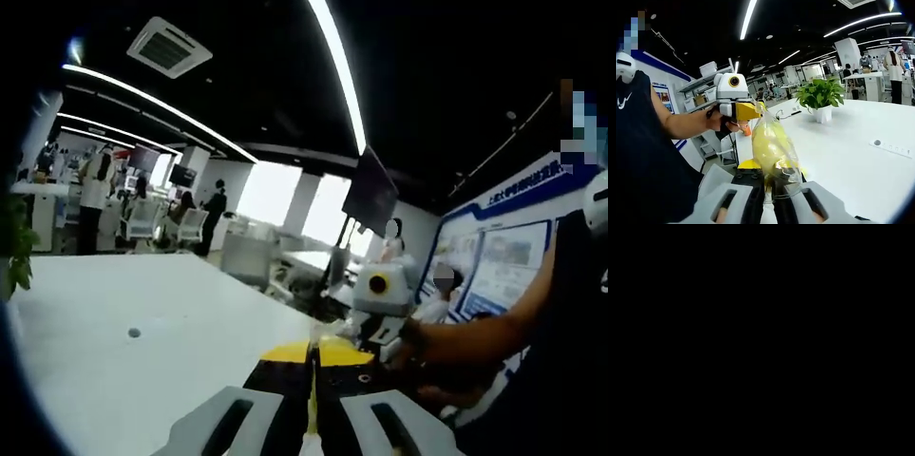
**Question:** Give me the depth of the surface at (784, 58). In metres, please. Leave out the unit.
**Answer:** 5.37

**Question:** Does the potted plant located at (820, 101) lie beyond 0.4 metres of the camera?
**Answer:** Yes

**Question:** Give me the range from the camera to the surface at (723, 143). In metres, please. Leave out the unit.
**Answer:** 1.25

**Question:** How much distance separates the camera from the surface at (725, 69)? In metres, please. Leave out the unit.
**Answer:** 1.95

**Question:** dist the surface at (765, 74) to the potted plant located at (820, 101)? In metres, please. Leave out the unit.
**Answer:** 5.70

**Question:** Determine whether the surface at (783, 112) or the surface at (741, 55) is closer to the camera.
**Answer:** surface at (783, 112)

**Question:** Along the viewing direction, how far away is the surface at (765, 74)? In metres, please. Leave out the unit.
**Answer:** 5.85

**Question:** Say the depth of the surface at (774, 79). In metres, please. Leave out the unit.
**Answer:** 5.93

